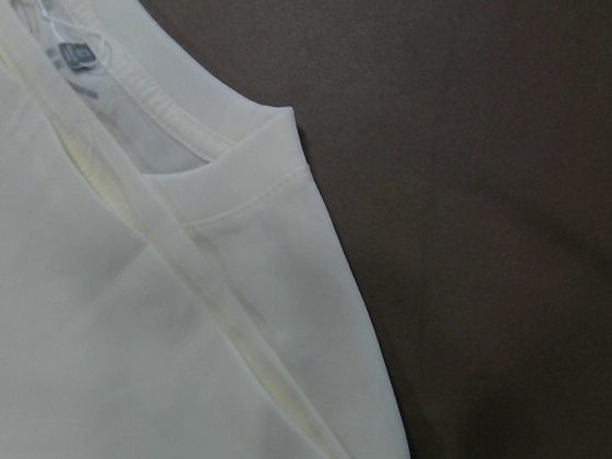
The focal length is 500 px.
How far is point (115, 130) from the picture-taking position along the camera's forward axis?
0.650ft

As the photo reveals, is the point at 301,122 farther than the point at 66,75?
No

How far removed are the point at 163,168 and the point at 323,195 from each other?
0.06 meters

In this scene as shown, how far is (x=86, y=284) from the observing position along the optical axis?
0.624 ft

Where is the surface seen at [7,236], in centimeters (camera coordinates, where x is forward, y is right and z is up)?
(20.2, -12.0, -0.3)

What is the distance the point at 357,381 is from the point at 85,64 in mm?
163

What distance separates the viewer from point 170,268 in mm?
183

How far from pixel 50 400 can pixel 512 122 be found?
191 millimetres

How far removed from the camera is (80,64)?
0.21 metres

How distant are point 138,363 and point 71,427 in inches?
1.38

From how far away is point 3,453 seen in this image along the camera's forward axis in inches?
7.43

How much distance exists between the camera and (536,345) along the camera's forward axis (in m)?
0.15

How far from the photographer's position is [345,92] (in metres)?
0.18

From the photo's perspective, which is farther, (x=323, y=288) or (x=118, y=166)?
(x=118, y=166)

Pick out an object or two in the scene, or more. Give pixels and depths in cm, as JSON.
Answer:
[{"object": "shoulder", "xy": [263, 250], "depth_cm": 17.6}]

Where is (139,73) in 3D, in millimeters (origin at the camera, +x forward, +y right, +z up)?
(200, -66, 62)

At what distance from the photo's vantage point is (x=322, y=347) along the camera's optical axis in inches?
6.55

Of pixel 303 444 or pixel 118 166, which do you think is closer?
pixel 303 444
